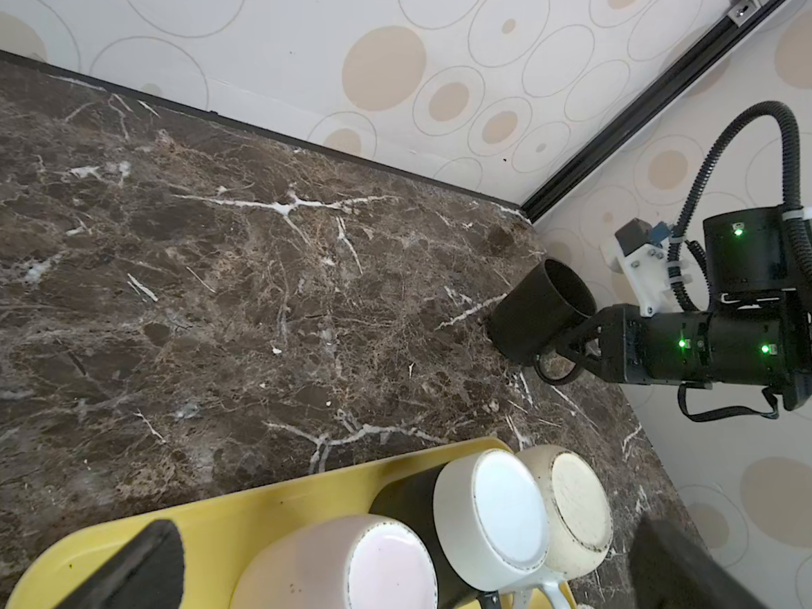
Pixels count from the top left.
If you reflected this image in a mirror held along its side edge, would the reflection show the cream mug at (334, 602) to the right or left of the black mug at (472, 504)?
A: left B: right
B
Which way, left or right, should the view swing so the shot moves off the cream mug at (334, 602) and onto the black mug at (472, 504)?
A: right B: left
A
